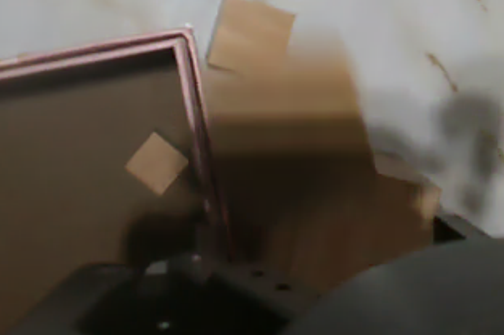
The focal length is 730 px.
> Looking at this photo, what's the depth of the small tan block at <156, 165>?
The camera is 306 millimeters from the small tan block at <156, 165>.
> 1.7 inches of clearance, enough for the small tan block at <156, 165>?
yes
